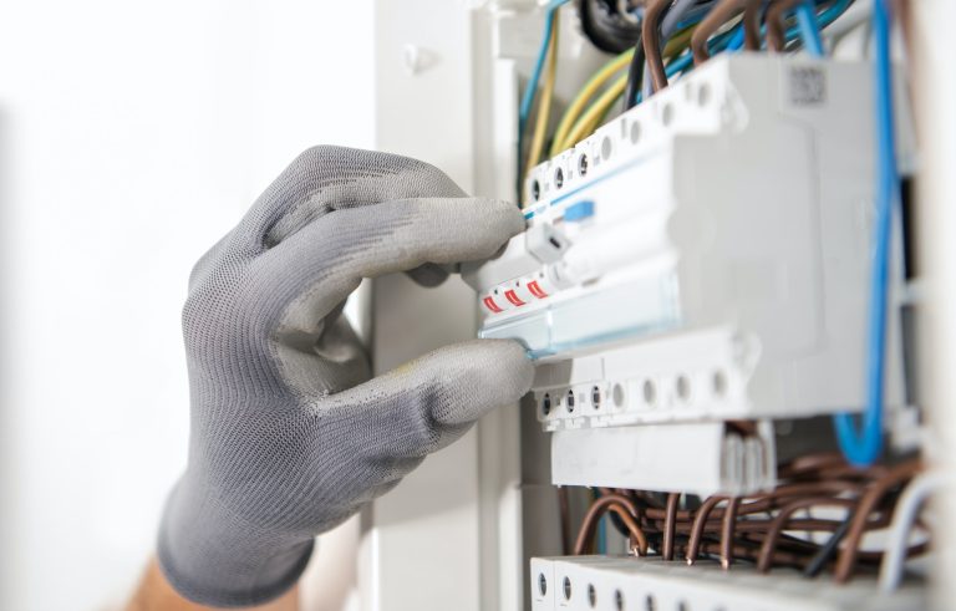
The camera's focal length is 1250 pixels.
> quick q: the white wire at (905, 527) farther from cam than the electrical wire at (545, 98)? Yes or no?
no
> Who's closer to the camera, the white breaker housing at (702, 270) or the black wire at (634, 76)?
the white breaker housing
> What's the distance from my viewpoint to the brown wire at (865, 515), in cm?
33.2 cm
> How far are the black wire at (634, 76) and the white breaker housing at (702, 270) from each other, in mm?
111 mm
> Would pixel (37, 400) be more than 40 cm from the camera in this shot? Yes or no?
yes
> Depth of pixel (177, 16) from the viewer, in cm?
58.1 cm
